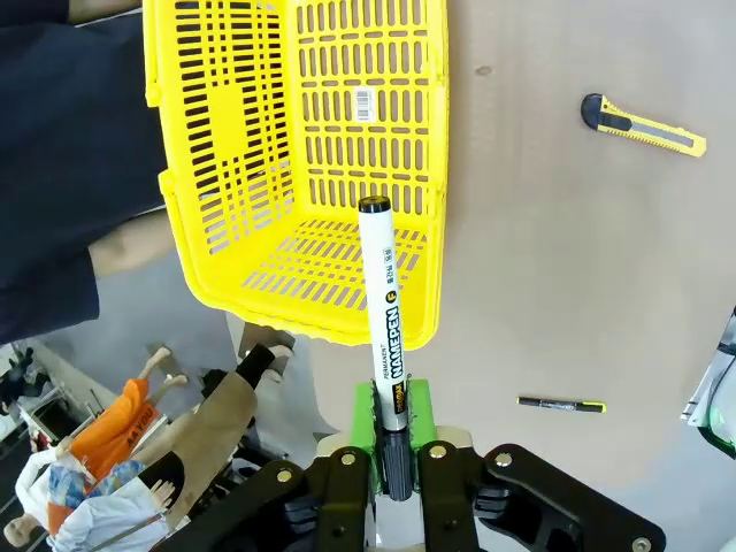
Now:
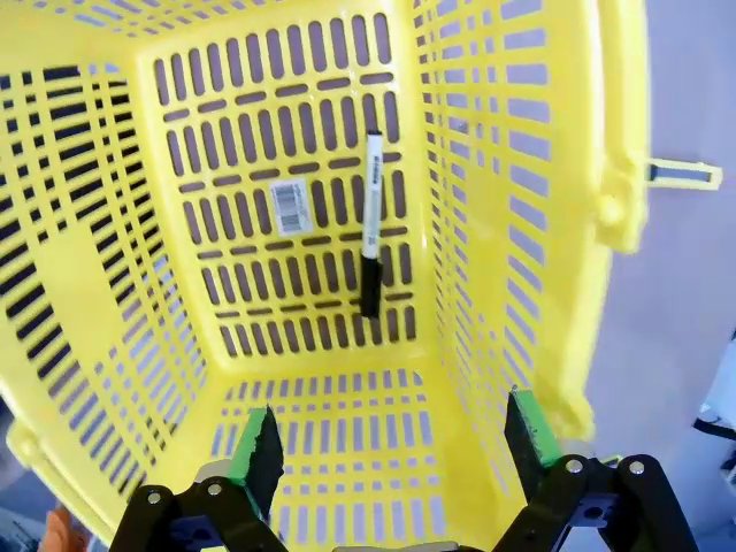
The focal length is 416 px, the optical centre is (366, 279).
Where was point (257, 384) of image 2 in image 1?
[322, 222]
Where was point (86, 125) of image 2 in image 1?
[250, 35]
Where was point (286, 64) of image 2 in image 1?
[372, 19]
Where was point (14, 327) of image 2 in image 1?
[187, 120]
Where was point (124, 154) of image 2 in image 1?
[271, 56]
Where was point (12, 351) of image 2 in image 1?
[181, 131]
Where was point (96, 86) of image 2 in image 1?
[259, 16]
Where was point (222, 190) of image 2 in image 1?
[326, 88]
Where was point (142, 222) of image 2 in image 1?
[274, 97]
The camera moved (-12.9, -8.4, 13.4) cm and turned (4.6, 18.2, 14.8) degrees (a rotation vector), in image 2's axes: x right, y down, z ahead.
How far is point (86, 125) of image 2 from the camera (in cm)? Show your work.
Match in image 1: (250, 35)
Lens distortion: too large to triangulate
Depth ≈ 19.0 cm
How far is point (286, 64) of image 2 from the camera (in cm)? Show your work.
Match in image 1: (372, 19)
Lens distortion: too large to triangulate
Depth ≈ 23.9 cm
